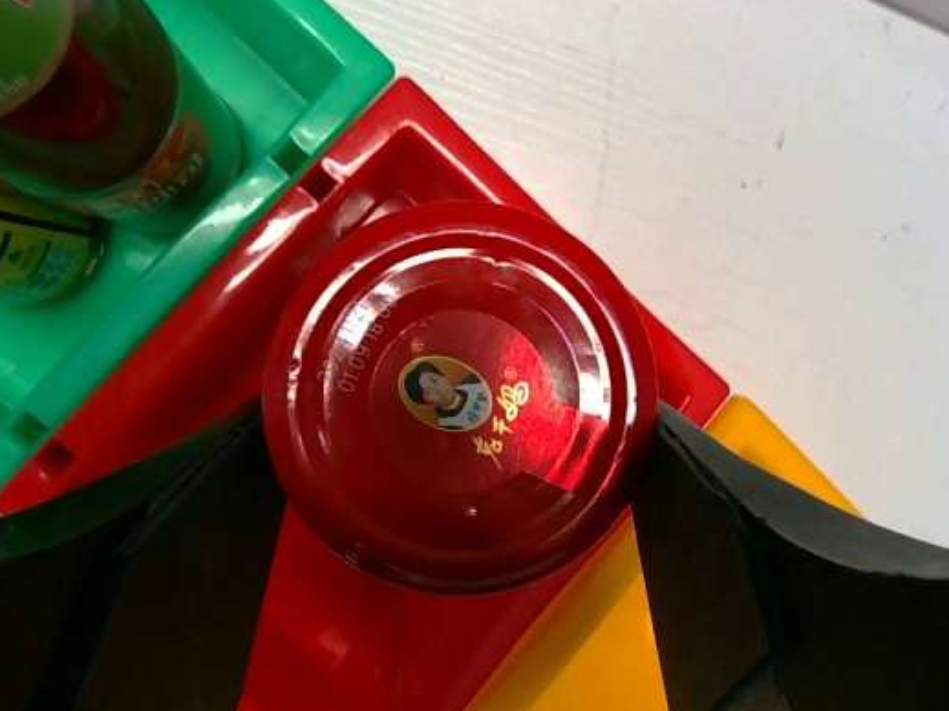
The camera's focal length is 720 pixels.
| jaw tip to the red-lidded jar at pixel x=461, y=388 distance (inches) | 1.6 |
